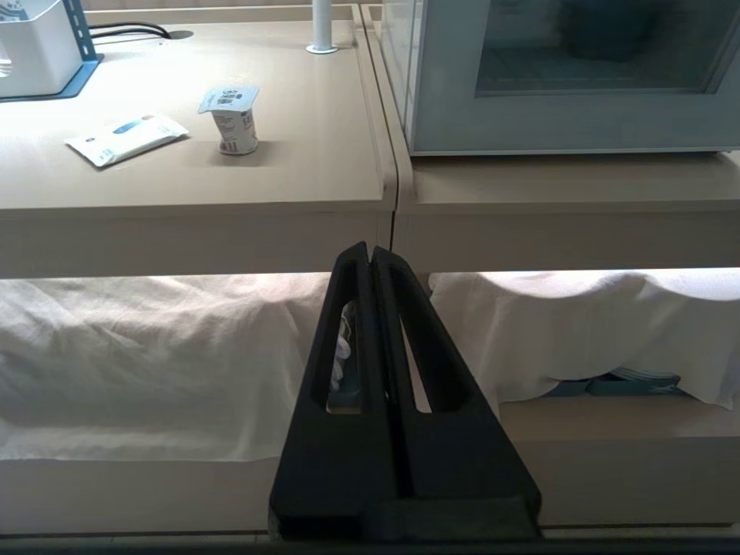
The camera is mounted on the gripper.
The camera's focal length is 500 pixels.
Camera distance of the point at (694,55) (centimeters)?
The point at (694,55) sits about 52.3 cm away.
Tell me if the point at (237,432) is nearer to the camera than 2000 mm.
Yes.
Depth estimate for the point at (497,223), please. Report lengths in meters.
About 0.549 m.
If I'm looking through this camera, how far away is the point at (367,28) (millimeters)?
Looks like 898 mm.
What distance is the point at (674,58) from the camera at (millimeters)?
About 522 mm.
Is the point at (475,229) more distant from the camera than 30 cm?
Yes.
